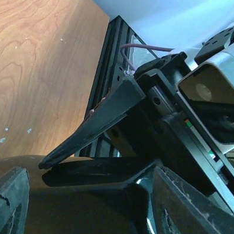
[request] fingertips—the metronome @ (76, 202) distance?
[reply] 2.0 centimeters, roughly.
